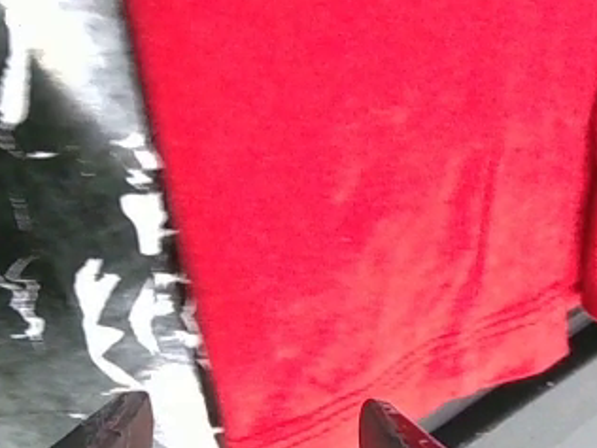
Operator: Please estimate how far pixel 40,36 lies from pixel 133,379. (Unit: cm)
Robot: 7.7
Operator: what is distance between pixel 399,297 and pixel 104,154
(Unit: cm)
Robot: 8.5
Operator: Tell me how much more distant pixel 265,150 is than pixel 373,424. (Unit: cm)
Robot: 2.4
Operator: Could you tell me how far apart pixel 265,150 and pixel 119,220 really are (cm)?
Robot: 3.3
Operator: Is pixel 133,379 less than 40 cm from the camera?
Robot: yes
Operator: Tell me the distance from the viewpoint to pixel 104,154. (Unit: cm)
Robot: 14.4
